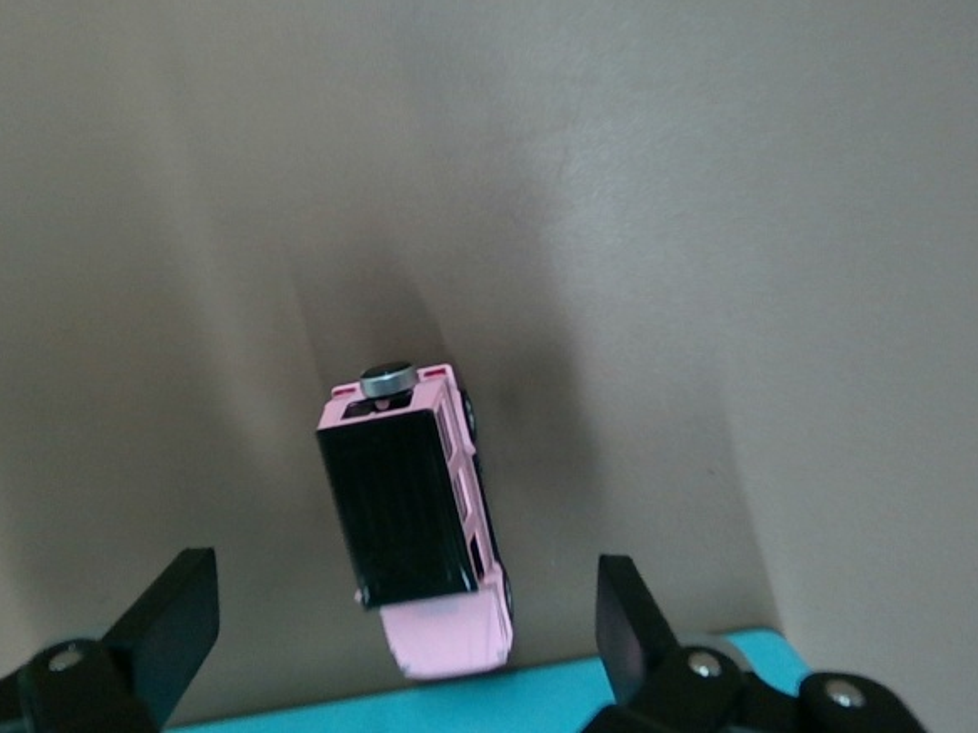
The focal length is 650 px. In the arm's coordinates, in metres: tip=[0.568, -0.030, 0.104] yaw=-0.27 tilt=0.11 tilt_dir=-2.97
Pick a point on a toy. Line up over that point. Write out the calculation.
Toy: at (394, 427)
Spot straight below the gripper: (434, 498)
Error right in the picture: about -0.012 m
Error up in the picture: about 0.024 m
Picture right, in the arm's axes = (cos(yaw), sin(yaw)) = (cos(-0.27), sin(-0.27)) = (0.964, -0.267)
Picture up, in the arm's axes = (-sin(yaw), cos(yaw)) = (0.267, 0.964)
Move = error right * picture right + error up * picture up = -0.012 * (0.964, -0.267) + 0.024 * (0.267, 0.964) = (-0.005, 0.026) m
Goal = tip + move = (0.568, -0.030) + (-0.005, 0.026) = (0.563, -0.004) m
Distance to move = sqrt((-0.005)^2 + 0.026^2) = 0.026 m
Lined up before moving (within 0.02 m)? 0.026 >= 0.02, so no
